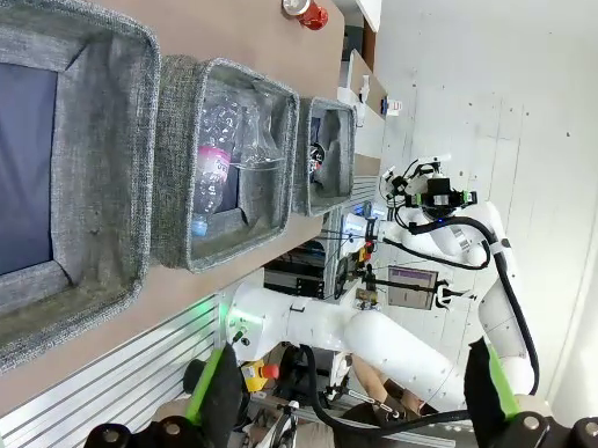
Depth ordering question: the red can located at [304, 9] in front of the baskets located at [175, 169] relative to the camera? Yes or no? no
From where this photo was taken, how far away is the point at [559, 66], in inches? 117.1in
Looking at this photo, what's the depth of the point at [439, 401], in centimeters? 80.7cm
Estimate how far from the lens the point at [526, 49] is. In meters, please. 3.053m
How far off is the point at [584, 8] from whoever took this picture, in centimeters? 224.6cm
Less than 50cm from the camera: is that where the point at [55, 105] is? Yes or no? yes
